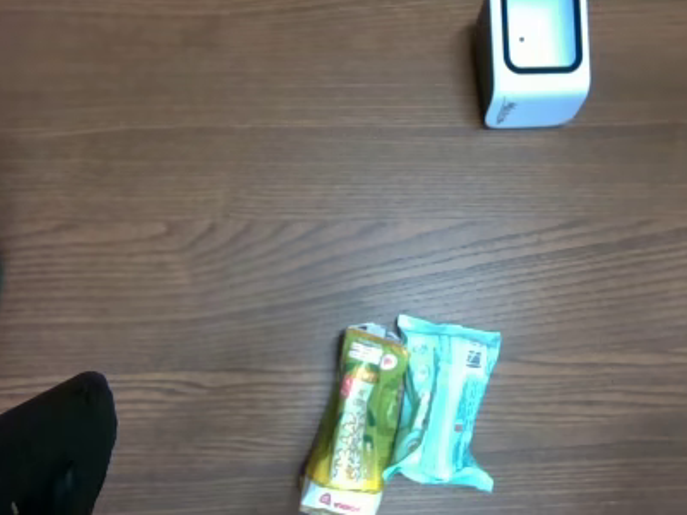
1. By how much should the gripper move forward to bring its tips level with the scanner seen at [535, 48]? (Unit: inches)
I'd say 16.7 inches.
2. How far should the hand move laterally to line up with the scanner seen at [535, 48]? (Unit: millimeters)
That's 119 millimeters right.
